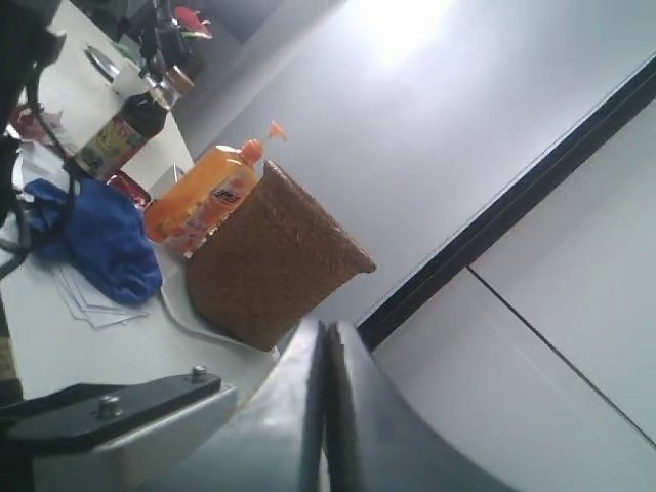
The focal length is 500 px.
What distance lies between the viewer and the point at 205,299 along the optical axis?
759 mm

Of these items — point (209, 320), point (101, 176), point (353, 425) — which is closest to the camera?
point (353, 425)

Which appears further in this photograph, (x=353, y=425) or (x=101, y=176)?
(x=101, y=176)

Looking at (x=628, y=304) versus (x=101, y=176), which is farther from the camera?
(x=628, y=304)

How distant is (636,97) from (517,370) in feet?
2.193

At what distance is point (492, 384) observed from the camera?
3.725 ft

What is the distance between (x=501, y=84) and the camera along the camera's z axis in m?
1.294

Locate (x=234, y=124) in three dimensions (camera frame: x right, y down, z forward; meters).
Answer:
(-0.384, -0.414, 2.104)

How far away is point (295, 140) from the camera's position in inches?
69.29

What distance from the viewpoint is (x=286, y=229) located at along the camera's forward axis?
726mm

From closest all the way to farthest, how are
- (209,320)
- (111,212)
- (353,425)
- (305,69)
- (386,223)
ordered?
(353,425), (111,212), (209,320), (386,223), (305,69)

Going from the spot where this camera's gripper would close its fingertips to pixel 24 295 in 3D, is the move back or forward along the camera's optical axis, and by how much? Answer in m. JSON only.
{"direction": "forward", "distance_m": 0.371}

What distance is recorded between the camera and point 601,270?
1.099m

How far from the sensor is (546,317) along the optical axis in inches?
44.43

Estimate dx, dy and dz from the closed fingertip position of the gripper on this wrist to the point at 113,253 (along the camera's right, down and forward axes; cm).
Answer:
(-25.6, 0.4, 49.2)

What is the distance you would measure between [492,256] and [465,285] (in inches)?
3.87

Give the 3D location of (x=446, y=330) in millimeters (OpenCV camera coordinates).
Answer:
(299, 266, 1265)

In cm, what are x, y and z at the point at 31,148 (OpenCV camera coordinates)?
(-39.6, -10.2, 68.5)

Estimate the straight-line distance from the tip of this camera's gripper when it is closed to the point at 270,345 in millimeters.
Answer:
746

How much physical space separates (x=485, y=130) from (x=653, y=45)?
38.1cm

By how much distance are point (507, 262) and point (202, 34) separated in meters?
1.025

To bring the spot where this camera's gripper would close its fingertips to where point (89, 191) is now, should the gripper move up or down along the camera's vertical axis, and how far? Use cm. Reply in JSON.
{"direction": "up", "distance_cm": 7.2}

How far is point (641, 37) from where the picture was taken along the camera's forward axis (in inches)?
43.47

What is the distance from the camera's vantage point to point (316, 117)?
174.3cm

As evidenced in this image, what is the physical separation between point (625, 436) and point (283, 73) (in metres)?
1.657

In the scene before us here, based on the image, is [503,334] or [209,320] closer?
[209,320]

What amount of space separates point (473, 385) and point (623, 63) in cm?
78.5
